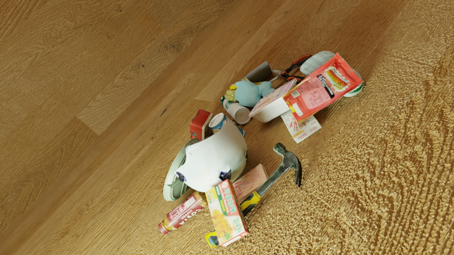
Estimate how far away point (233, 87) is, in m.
1.259
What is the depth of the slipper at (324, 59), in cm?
101.0
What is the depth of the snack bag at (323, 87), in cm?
93.3
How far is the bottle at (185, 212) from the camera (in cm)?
102.1
